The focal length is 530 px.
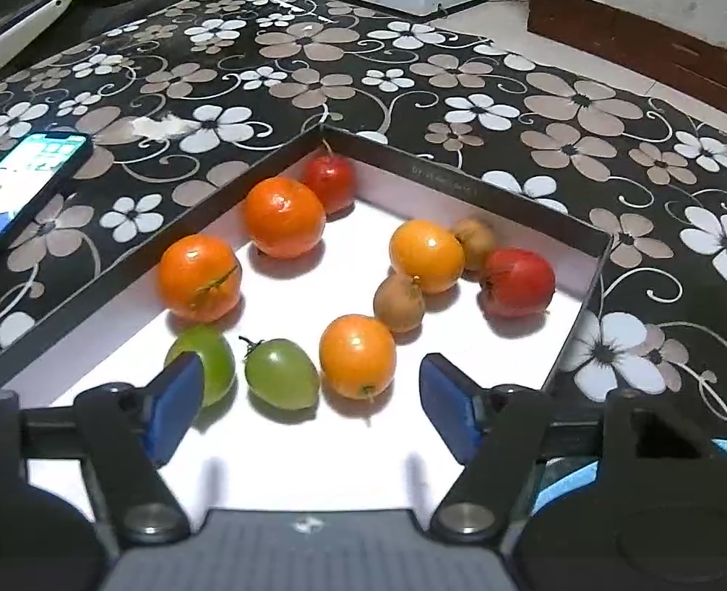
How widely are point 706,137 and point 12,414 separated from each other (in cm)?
48.0

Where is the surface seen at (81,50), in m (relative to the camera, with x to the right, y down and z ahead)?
(-0.321, -0.276, 0.507)

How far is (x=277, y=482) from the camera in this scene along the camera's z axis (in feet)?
0.639

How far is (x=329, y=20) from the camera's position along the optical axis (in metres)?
0.527

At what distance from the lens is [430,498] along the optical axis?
0.624 ft

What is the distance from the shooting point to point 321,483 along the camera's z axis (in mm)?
195

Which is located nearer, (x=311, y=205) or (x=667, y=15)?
(x=311, y=205)

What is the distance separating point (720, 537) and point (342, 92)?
415 mm

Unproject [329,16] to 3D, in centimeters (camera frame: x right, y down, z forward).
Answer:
(-3.2, -30.3, 53.0)

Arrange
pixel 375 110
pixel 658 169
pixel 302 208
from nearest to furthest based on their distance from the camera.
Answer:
pixel 302 208
pixel 658 169
pixel 375 110

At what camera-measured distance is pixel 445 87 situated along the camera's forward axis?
41.5cm

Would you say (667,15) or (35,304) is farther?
(667,15)

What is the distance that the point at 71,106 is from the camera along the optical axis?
413 mm

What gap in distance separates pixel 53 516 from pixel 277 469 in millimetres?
153

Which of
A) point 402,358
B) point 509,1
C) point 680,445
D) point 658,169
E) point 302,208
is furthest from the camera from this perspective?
point 509,1

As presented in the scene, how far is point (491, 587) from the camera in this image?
1.84 inches

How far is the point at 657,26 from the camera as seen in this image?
1.315m

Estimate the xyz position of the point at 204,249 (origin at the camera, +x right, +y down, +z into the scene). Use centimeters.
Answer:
(-6.9, -2.0, 22.8)

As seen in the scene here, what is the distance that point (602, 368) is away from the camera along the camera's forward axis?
0.751ft

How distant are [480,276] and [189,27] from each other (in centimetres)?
47.0

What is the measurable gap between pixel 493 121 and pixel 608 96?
0.421ft

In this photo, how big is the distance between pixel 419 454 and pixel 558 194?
196mm

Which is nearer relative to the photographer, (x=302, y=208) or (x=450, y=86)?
(x=302, y=208)
